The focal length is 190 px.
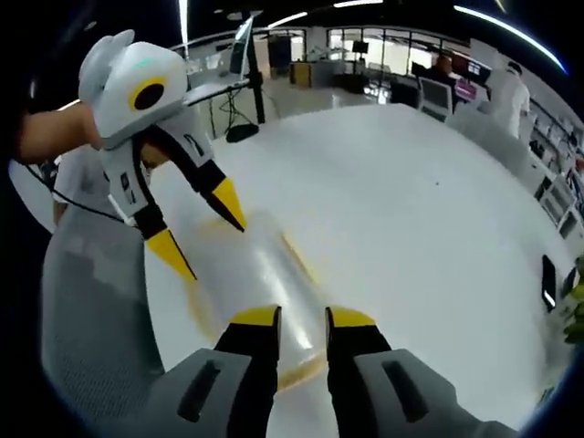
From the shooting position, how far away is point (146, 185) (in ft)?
0.366

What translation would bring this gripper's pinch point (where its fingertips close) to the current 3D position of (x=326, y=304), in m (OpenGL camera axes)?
(0.019, -0.041, -0.083)

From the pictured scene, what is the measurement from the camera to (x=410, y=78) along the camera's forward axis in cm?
297.3

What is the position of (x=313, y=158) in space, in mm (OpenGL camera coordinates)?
(29, 140, -406)

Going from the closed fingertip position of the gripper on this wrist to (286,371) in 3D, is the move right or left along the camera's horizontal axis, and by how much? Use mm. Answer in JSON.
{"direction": "left", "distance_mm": 26}

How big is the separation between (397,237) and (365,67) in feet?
17.952

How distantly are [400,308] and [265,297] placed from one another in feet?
0.549

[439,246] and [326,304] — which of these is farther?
[439,246]

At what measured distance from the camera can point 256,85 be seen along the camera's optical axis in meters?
0.641

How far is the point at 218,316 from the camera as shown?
0.203m

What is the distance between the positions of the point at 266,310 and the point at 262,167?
0.342 meters

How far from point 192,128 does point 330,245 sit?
218 millimetres

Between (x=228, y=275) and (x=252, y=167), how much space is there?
0.800 feet

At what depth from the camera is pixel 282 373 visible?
0.159 m

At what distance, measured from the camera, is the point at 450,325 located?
0.169m

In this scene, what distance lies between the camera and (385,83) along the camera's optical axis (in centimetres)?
365.0

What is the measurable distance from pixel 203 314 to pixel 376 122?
698 mm

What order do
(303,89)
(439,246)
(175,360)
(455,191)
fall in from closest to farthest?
(175,360)
(439,246)
(455,191)
(303,89)

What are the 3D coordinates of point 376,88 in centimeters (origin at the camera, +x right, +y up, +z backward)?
(190.0, 332.3, -370.9)

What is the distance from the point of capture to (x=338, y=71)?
3.852m

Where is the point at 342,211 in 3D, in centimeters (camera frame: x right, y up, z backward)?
(6.8, 1.7, -30.3)

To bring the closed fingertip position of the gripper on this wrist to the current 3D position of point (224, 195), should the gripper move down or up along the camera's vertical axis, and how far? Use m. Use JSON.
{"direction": "up", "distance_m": 0.078}

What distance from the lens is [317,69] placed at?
3.702 meters

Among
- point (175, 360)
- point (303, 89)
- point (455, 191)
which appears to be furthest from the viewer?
point (303, 89)

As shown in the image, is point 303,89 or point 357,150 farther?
point 303,89

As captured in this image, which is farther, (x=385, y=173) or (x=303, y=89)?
(x=303, y=89)

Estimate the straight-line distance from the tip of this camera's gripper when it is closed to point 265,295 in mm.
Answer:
112
